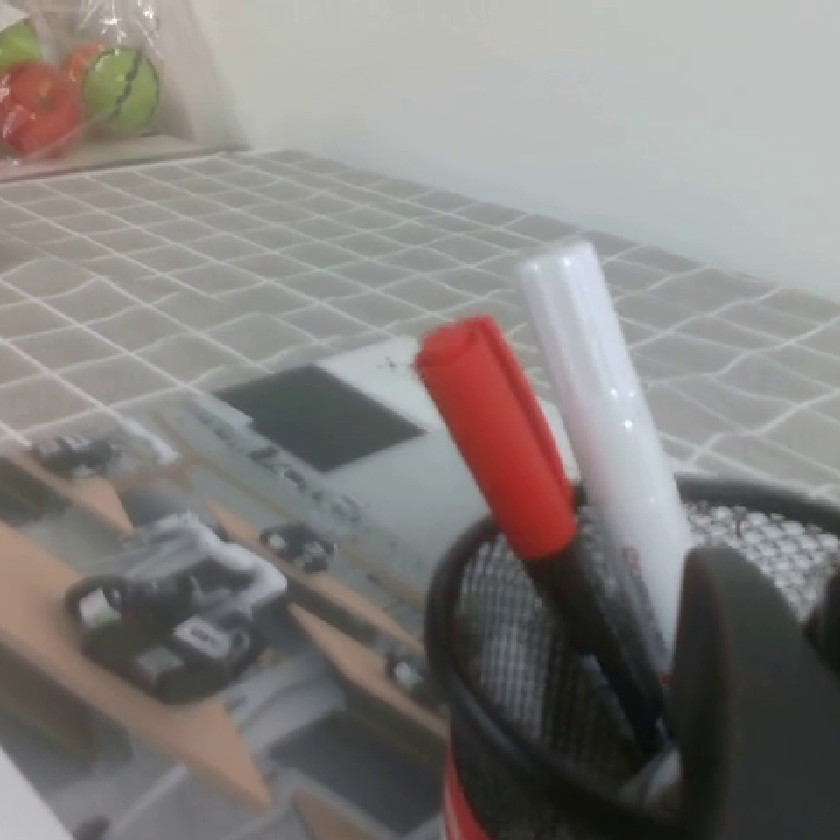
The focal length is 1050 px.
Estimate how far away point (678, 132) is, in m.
0.662
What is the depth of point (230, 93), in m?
0.978
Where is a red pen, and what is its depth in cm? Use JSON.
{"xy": [468, 368], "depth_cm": 12.0}
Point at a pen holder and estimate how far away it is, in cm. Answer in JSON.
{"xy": [541, 762], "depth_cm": 13.3}
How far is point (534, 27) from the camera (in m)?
0.717
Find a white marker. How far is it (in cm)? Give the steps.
Pixel: (627, 480)
Endpoints: (581, 470), (660, 443)
Apparent size = sqrt((660 - 581)**2 + (470 - 443)**2) = 83 px
Actual size ~ 1.4 cm
Depth = focal length * actual size / apparent size = 1050 * 1.4 / 83 = 17.7 cm
